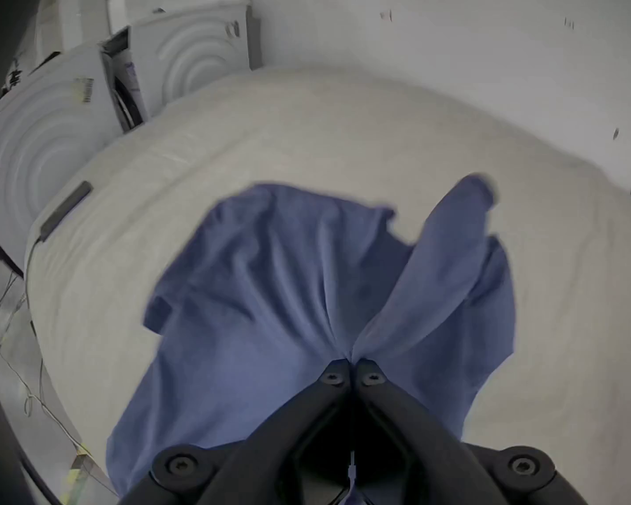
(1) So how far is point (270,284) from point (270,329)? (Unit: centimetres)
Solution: 4 cm
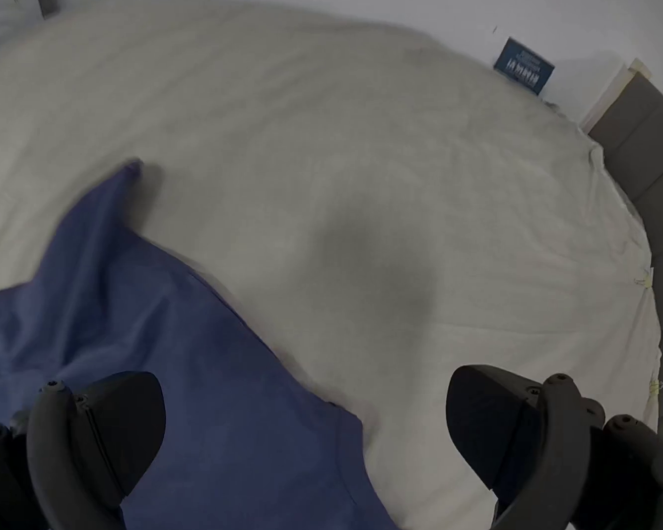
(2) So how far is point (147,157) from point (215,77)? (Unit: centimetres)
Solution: 16 cm
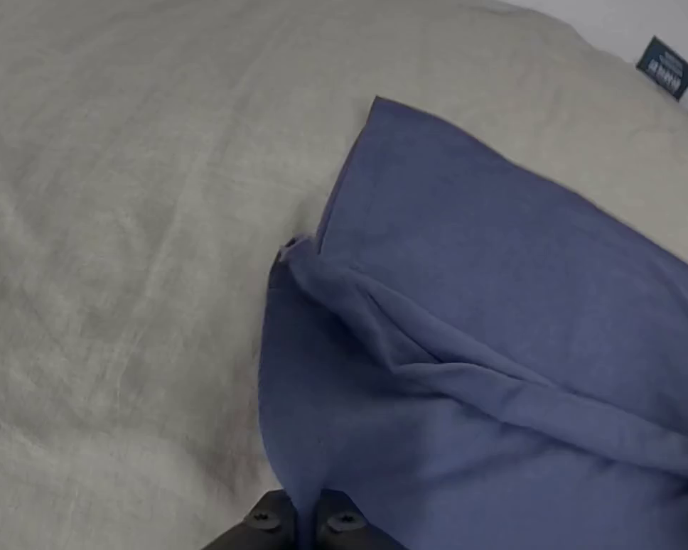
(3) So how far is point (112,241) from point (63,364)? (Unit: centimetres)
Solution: 7 cm
